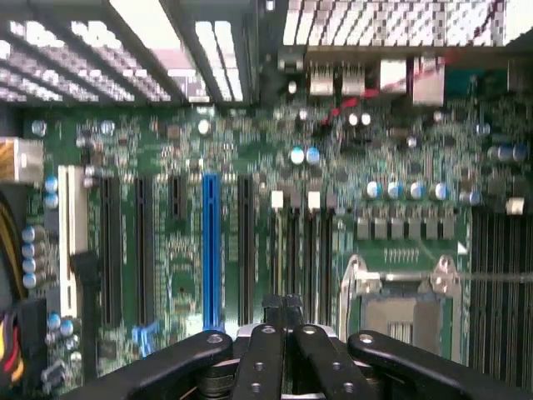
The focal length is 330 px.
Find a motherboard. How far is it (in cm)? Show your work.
Position in the image: (206, 210)
Opposite edges: (26, 251), (471, 229)
Apparent size = √((471 − 26)² + (251 − 229)²) = 446 px
Physical size ≈ 27.1 cm
Distance = focal length × physical size / apparent size = 330 × 27.1 / 446 = 20.1 cm
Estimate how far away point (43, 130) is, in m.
0.197
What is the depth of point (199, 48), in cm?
12.1
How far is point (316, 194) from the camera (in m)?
0.184
